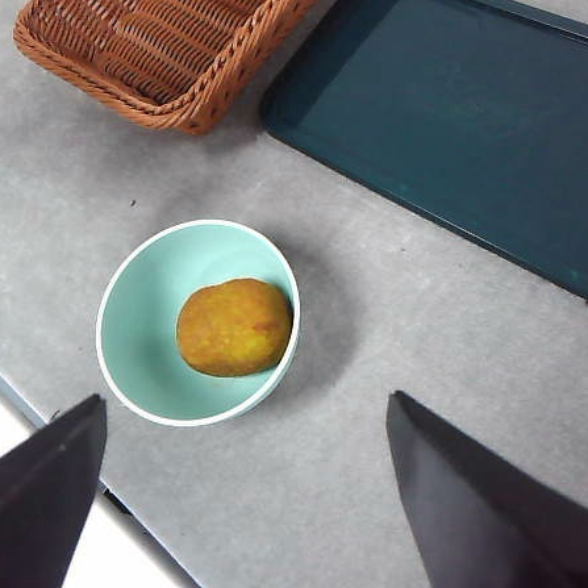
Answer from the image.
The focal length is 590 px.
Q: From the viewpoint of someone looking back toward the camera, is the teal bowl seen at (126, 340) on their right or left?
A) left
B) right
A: B
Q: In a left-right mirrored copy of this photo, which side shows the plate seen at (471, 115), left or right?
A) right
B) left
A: B
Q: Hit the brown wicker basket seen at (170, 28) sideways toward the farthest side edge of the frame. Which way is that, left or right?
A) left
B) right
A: B
